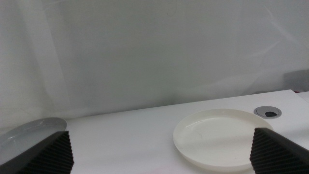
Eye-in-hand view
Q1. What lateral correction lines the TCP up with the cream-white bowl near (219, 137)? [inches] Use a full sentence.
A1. Laterally, the cream-white bowl near (219, 137) lies away from the gripper tips by 4.7 in to the right.

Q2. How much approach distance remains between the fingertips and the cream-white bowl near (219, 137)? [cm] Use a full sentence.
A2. Counting only the direction the gripper points, the cream-white bowl near (219, 137) is ahead of the jaw tips by 26.9 cm.

